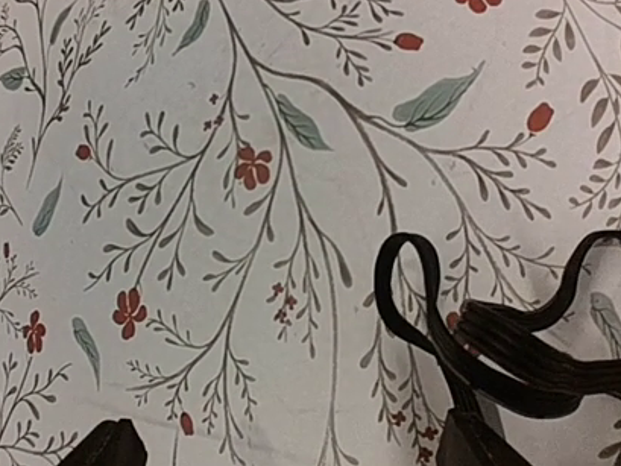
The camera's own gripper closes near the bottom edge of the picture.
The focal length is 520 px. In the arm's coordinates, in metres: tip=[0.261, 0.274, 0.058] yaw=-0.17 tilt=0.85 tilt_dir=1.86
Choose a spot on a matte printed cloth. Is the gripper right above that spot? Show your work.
Matte printed cloth: pixel (286, 43)
Spot straight below the gripper: (368, 408)
Gap right in the image ≈ -0.021 m
Gap up in the image ≈ 0.124 m
Image right, in the arm's axes = (cos(yaw), sin(yaw)) = (cos(-0.17), sin(-0.17)) = (0.986, -0.169)
Image up, in the arm's axes = (-sin(yaw), cos(yaw)) = (0.169, 0.986)
Move = gap right × image right + gap up × image up = -0.021 × (0.986, -0.169) + 0.124 × (0.169, 0.986) = (0.000, 0.126) m
Goal = tip + move = (0.261, 0.274) + (0.000, 0.126) = (0.261, 0.400) m
Distance to move = √(0.000² + 0.126²) = 0.126 m
Lined up (within 0.02 m)? 0.126 ≥ 0.02, so no
